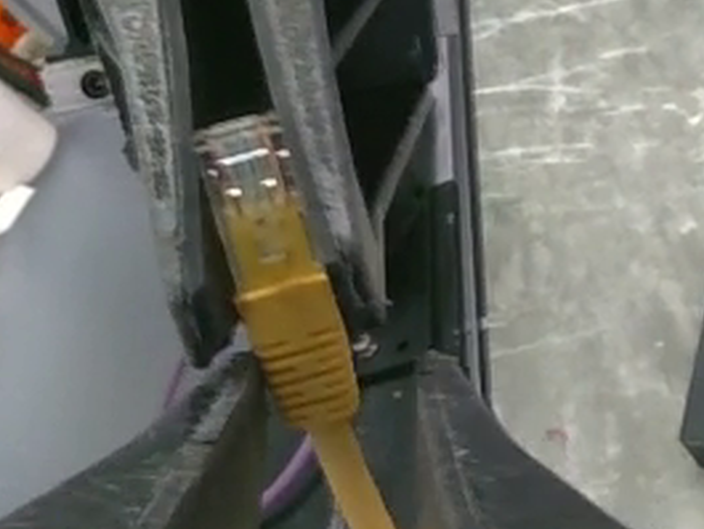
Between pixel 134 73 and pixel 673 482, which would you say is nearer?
pixel 134 73

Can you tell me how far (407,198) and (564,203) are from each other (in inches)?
3.65

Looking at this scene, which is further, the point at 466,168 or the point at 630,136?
the point at 466,168

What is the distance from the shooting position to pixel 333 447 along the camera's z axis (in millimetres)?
146

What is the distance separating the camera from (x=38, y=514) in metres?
0.09

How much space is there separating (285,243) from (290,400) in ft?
0.07

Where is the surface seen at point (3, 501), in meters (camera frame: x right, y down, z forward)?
(-0.208, 0.141, 0.632)

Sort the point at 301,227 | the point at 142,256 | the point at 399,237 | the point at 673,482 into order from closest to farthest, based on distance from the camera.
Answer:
1. the point at 301,227
2. the point at 673,482
3. the point at 399,237
4. the point at 142,256

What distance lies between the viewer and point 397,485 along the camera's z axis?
1.567 ft

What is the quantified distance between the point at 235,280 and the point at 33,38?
0.76 m

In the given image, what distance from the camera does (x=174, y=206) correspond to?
127mm

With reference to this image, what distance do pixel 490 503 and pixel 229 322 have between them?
2.01 inches

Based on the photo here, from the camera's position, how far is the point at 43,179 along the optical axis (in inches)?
33.06

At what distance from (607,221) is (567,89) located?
10.1 centimetres

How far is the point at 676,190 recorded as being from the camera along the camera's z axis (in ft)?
1.60

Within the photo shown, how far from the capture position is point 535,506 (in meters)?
0.09

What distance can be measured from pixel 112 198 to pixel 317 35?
653 mm

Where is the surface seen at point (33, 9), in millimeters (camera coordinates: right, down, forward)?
(-226, -181, 742)

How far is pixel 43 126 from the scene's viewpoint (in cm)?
84.7

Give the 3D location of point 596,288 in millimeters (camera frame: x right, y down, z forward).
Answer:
(113, 11, 483)

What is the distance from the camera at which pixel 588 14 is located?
23.36 inches

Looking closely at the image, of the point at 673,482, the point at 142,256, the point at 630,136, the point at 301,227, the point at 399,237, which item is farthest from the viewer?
the point at 142,256
